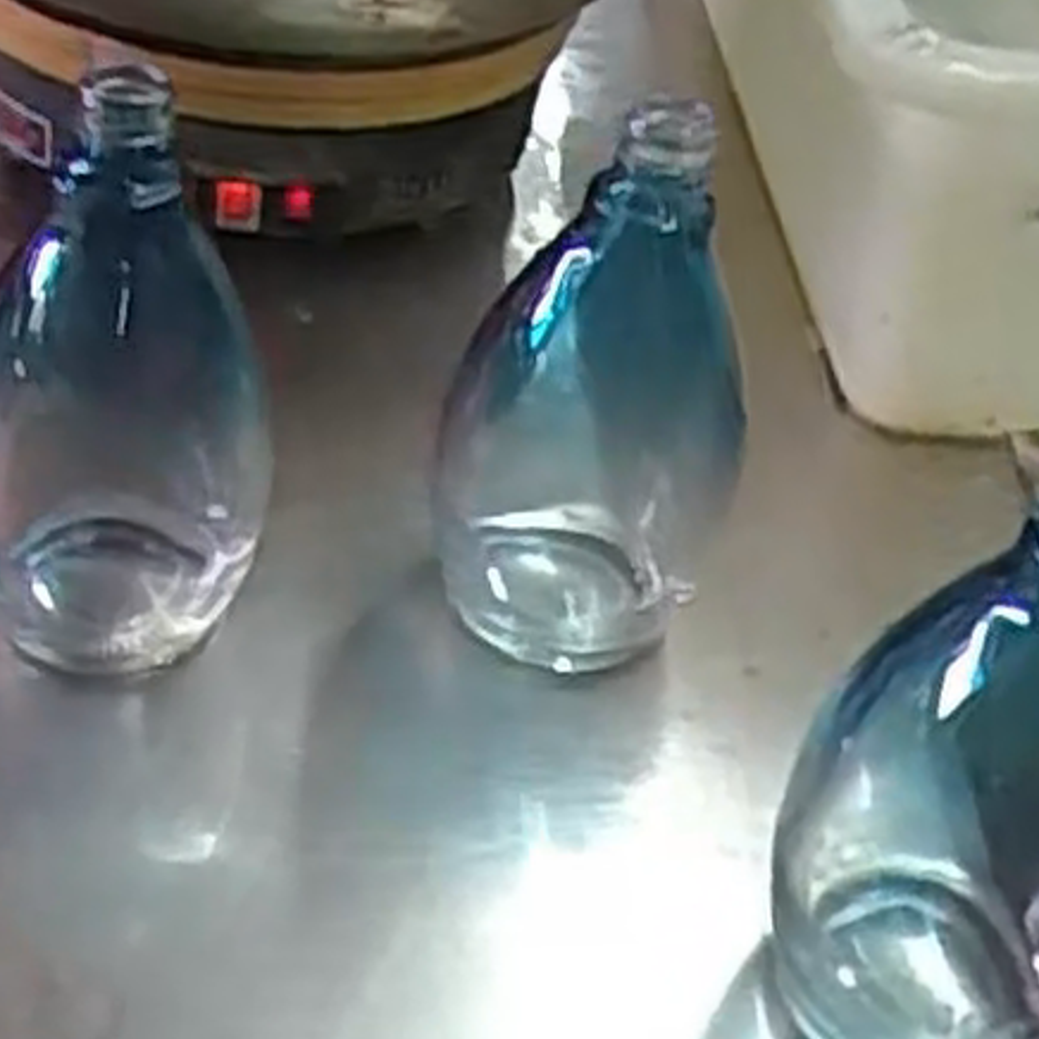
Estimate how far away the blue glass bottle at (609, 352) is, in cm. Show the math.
Edge pixels: (635, 108), (631, 662)
Physical size ≈ 13.5 cm
Size in the image = √((635 - 631)² + (662 - 108)²) = 554 px
Focal length ≈ 1730 px
Depth = focal length · physical size / size in the image = 1730 · 13.5 / 554 = 42.2 cm
